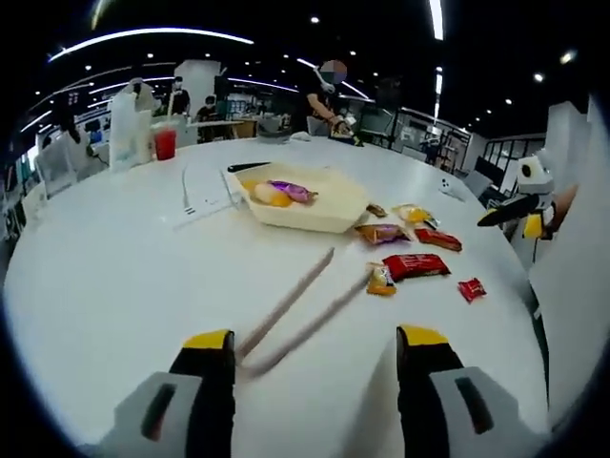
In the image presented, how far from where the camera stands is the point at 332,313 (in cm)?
15.2

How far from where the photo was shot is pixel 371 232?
0.241 meters

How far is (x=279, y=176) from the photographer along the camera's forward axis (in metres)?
0.359

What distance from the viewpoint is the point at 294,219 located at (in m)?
0.225

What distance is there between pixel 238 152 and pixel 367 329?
2.091ft

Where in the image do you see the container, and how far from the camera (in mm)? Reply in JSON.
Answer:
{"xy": [315, 197], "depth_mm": 325}

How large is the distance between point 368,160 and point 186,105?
12.413ft

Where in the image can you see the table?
(114, 277)

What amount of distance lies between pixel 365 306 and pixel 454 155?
599.7cm

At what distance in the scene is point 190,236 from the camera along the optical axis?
0.202m

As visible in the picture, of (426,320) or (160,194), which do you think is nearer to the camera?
(426,320)

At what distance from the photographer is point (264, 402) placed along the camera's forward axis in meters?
0.086

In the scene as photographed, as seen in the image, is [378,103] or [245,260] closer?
[245,260]

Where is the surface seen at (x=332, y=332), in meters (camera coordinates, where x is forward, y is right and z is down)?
(0.137, 0.015, 0.071)

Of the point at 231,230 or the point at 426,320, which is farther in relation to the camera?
the point at 231,230

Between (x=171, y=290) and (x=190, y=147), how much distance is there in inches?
29.80

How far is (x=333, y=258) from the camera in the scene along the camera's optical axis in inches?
8.37

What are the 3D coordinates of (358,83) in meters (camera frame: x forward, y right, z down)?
(4.454, 1.361, -4.395)

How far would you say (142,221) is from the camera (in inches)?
8.08
